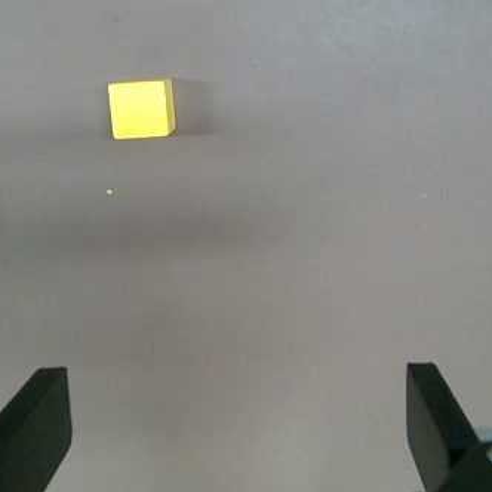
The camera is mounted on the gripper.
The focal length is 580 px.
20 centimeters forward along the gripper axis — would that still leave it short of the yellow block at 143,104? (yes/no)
yes
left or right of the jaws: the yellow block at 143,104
I'm going with left.
